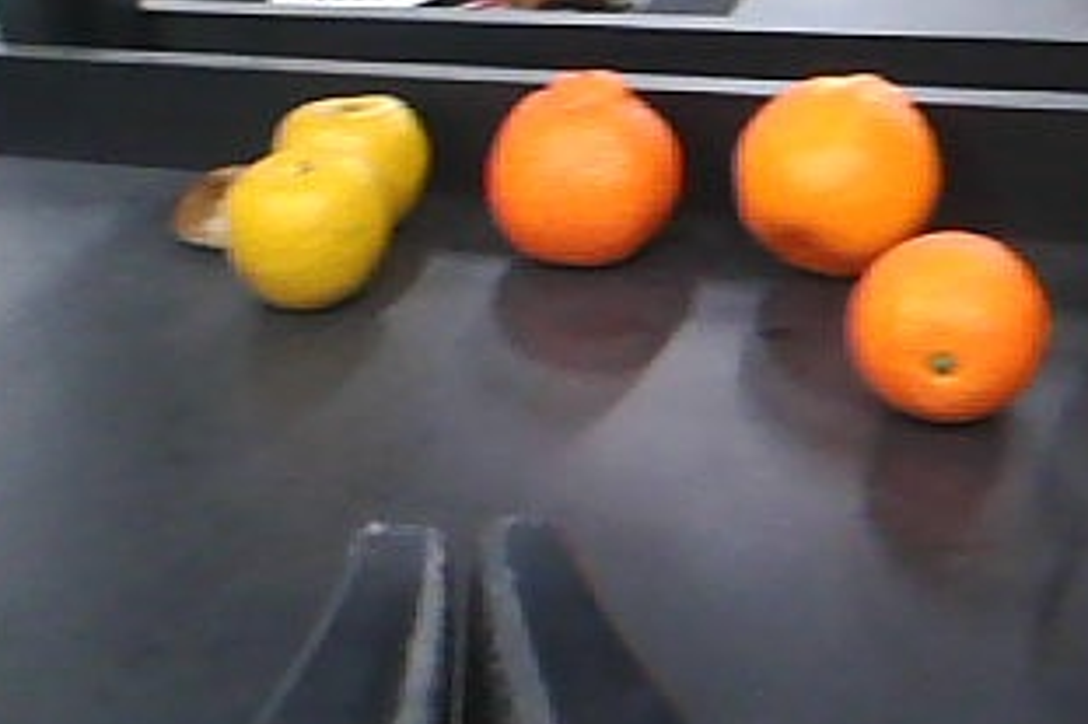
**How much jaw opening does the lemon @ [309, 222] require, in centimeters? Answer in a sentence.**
My estimate is 8.0 centimetres.

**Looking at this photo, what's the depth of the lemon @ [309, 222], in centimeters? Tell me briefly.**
Somewhere near 83.6 centimetres.

